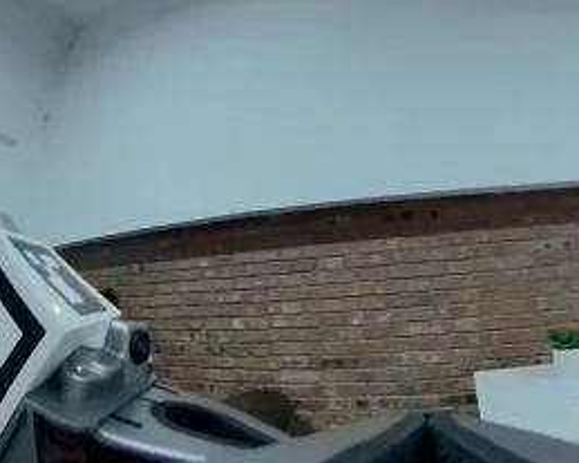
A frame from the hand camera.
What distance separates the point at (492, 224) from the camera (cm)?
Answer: Somewhere near 116.8 cm.
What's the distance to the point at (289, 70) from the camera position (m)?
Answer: Maybe 1.556 m.
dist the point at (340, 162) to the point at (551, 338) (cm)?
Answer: I get 101.6 cm.
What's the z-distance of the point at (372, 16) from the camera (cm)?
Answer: 142.9 cm.
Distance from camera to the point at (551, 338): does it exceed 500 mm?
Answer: Yes.
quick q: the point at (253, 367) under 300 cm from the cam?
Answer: Yes.
